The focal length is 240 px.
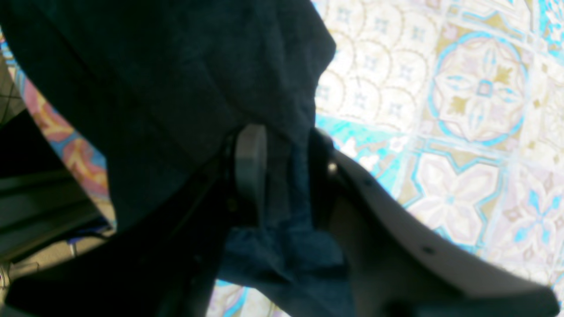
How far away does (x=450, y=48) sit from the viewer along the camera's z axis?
0.590 feet

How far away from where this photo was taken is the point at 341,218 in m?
0.086

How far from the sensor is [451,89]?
0.182 meters

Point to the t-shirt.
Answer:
(282,211)

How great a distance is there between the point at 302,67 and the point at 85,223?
12.21 inches

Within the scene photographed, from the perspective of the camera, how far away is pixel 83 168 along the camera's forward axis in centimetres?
15.5

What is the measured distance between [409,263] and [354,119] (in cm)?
13.7

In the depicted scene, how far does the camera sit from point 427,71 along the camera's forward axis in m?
0.179

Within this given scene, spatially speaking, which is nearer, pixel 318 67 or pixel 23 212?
pixel 318 67

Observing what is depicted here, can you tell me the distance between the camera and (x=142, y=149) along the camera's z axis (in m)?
0.145

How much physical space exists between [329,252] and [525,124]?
0.190m

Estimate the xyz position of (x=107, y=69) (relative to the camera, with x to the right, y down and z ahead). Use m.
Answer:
(-0.102, -0.052, 0.140)

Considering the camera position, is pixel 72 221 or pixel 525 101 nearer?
pixel 525 101

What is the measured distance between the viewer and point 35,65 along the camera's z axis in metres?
0.137

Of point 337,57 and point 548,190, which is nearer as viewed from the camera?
point 337,57

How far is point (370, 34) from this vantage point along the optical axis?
17.3 cm

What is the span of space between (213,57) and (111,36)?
58mm

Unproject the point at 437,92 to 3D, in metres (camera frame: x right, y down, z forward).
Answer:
(0.117, -0.050, 0.181)
